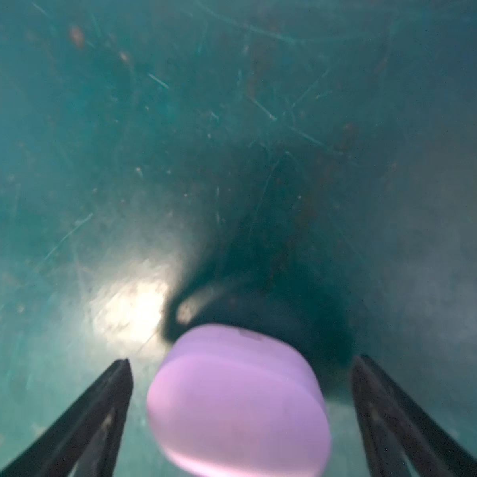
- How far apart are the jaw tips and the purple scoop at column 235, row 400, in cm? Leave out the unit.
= 1.6
